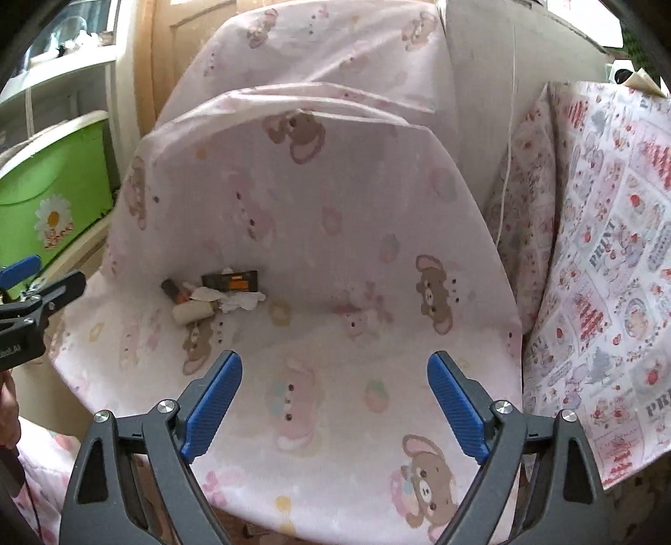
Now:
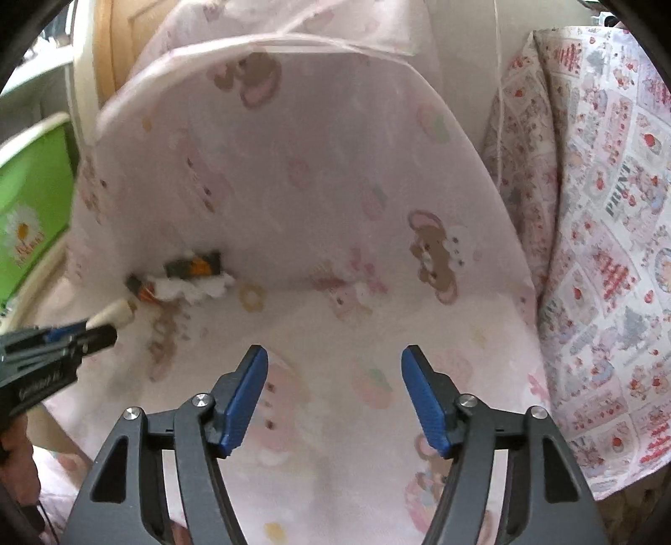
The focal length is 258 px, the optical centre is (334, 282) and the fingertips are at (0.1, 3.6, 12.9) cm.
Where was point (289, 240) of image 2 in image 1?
[316, 270]
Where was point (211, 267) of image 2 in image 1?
[249, 284]
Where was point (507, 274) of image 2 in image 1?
[496, 312]
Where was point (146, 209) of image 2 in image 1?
[192, 227]
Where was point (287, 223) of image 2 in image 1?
[317, 257]
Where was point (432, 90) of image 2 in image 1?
[446, 155]
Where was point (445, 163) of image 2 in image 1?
[449, 219]
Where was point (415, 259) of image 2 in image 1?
[418, 295]
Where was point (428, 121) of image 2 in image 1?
[440, 182]
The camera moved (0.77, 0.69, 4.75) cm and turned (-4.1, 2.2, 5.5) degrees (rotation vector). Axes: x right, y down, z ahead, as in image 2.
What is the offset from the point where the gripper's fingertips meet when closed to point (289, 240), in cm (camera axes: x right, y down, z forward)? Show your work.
In image 1: (316, 270)
Lens distortion: too large to triangulate
Depth ~ 20.5 cm
Right of the camera = (x - centre x) * depth / focal length = (289 - 334) * 20.5 / 258 = -3.6 cm
Down from the camera = (y - centre y) * depth / focal length = (240 - 282) * 20.5 / 258 = -3.3 cm
From the fingertips = (right, down, depth) - fingertips = (-3.6, -3.3, 20.5) - (0.1, 3.6, 12.9) = (-3.7, -6.9, 7.6) cm
If I closed now, would that point be between the fingertips? no
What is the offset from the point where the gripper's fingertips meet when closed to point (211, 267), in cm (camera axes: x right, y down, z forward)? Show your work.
In image 1: (249, 284)
Lens distortion: too large to triangulate
Depth ~ 20.1 cm
Right of the camera ~ -10.5 cm
Down from the camera ~ -1.3 cm
From the fingertips = (right, down, depth) - fingertips = (-10.5, -1.3, 20.1) - (0.1, 3.6, 12.9) = (-10.6, -4.9, 7.2) cm
If I closed now, would that point be between the fingertips? no
